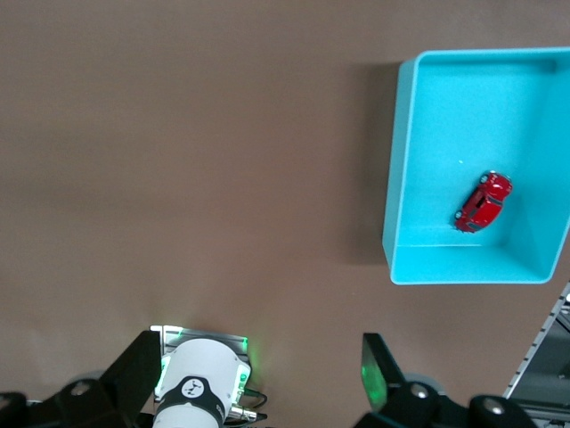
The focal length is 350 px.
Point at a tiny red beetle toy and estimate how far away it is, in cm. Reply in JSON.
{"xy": [482, 209], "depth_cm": 54.0}
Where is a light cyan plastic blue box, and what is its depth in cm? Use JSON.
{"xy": [477, 111], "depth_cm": 51.4}
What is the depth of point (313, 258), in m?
0.623
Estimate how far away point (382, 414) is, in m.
0.094
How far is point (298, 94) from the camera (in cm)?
51.0
